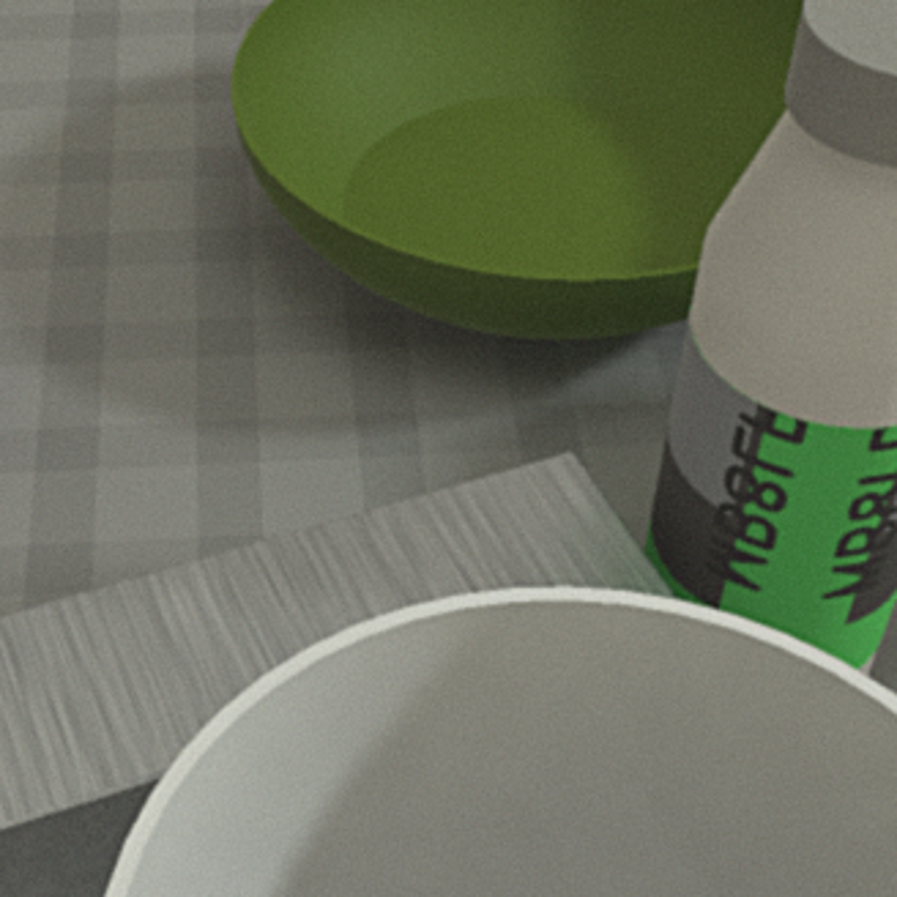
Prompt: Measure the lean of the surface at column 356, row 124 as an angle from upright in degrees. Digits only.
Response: 51

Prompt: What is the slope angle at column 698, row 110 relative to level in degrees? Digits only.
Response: 40

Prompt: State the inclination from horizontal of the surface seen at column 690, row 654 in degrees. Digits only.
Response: 90

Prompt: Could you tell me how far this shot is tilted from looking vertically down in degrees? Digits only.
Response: 46

